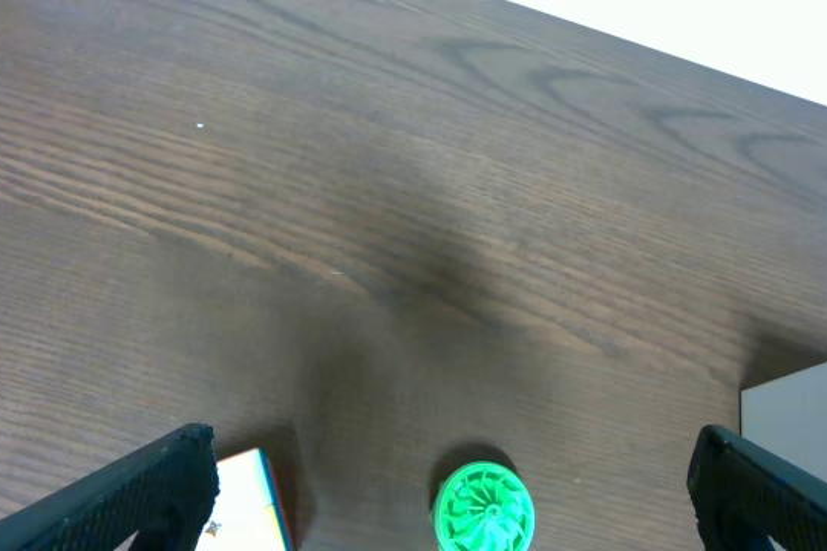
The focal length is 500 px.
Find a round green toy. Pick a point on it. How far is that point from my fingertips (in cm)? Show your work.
Where the fingertips would meet: pixel (442, 452), depth ≈ 9.5 cm
Round green toy: pixel (484, 507), depth ≈ 25.1 cm
Forward = object depth - fingertip depth = 25.1 - 9.5 = 15.6 cm
Right of the fingertips ≈ 2.0 cm
Down from the fingertips ≈ 8.3 cm
Total distance = √(forward² + right² + down²) = √(15.6² + 2.0² + 8.3²) = 17.8 cm
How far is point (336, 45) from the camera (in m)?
0.416
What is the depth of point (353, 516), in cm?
26.0
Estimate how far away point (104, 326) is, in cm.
27.7
